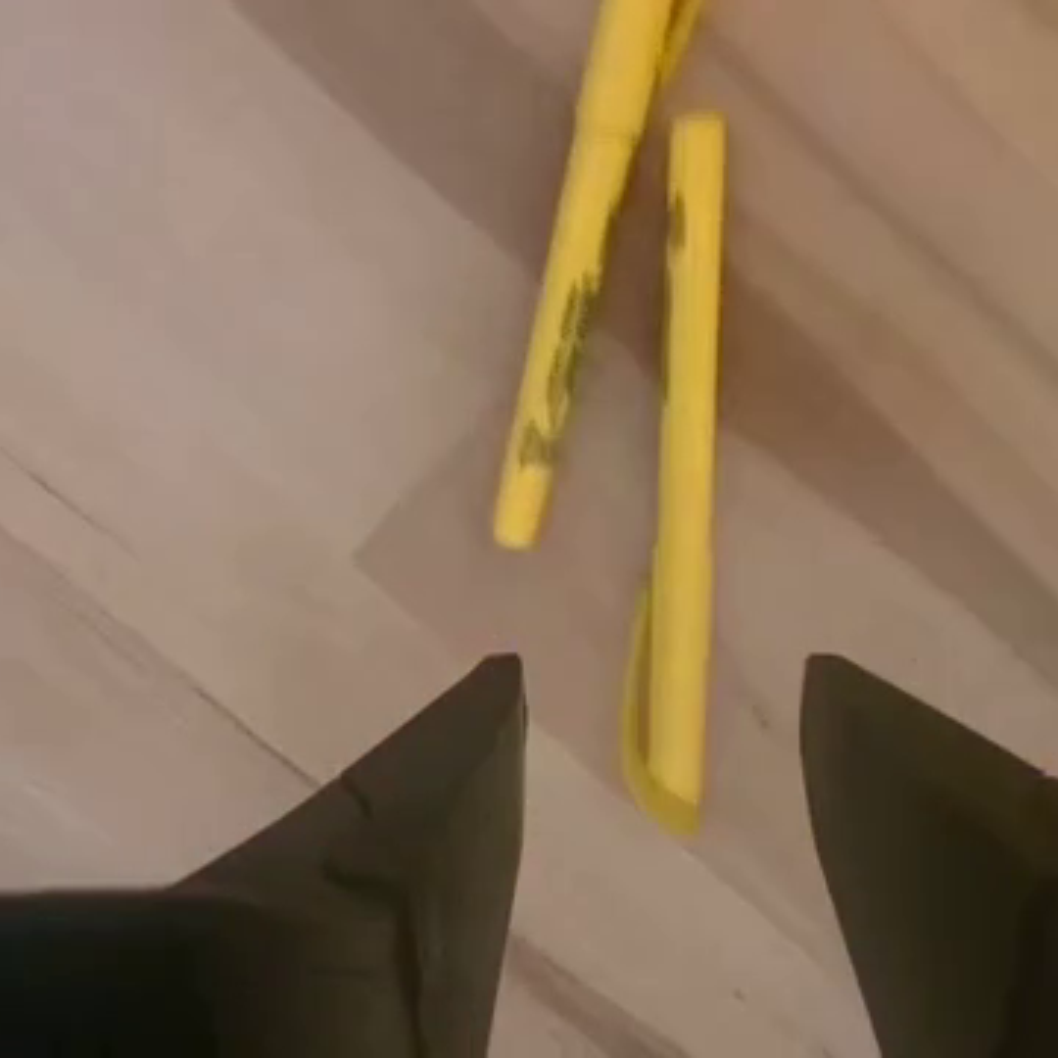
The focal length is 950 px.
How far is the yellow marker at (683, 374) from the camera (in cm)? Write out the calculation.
Physical size ≈ 13.6 cm
Edge pixels: (658, 817), (698, 115)
Size in the image = √((698 - 658)² + (817 - 115)²) = 703 px
Depth = focal length · physical size / size in the image = 950 · 13.6 / 703 = 18.4 cm
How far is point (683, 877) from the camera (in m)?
0.212
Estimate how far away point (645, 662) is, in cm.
19.3
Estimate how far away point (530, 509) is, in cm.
18.2
